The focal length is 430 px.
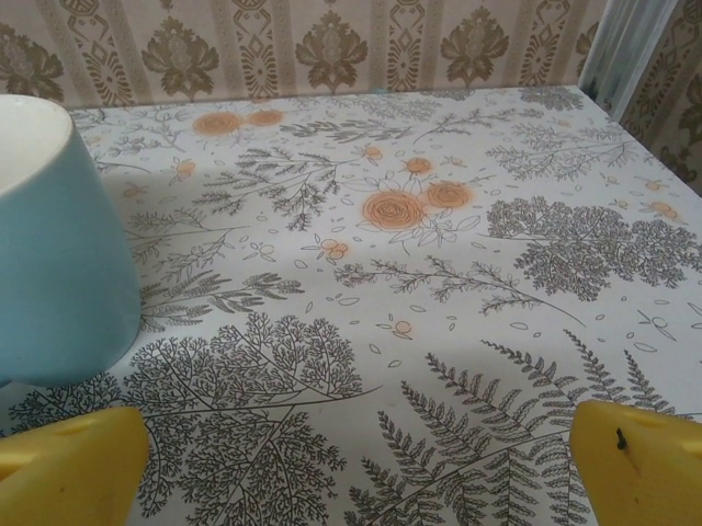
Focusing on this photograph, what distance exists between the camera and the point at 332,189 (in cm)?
29.6

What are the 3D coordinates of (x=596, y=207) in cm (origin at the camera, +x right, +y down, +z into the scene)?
(16.1, -3.7, 28.4)

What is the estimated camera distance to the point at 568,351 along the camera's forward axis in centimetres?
20.6

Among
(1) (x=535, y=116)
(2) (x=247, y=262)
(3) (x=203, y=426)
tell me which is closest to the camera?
(3) (x=203, y=426)

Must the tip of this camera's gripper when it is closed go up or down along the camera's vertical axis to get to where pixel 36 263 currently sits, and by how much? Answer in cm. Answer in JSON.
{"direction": "up", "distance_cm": 3.5}

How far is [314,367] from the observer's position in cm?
20.0

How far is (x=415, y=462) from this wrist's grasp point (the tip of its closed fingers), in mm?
92

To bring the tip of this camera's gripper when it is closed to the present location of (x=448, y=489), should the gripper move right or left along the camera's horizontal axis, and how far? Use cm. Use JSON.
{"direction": "right", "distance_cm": 3.5}

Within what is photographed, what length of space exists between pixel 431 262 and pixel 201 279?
13.0 cm

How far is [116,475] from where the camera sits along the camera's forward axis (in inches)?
3.27

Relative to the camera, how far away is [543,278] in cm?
23.9

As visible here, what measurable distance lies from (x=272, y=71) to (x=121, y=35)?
0.14 m

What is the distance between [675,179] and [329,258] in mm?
260

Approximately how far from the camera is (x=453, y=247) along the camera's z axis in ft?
0.84

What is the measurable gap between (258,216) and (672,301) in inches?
9.57

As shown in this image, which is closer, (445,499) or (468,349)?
(445,499)

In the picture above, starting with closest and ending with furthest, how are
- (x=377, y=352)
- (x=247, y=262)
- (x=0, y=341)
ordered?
(x=0, y=341), (x=377, y=352), (x=247, y=262)

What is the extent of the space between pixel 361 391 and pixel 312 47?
13.39 inches

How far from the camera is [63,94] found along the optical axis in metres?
0.41

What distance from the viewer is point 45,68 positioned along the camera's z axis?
1.279 ft

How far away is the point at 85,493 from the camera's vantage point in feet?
0.24

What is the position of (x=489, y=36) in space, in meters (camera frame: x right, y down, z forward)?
(0.133, -0.222, 0.416)

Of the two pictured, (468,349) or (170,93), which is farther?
(170,93)

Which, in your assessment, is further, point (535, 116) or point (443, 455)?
point (535, 116)

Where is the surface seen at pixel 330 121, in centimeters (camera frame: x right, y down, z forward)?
(-2.0, -12.0, 36.3)

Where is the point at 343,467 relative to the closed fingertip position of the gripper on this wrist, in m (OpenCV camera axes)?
(-0.005, 0.046, 0.076)

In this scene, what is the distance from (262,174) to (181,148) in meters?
0.08
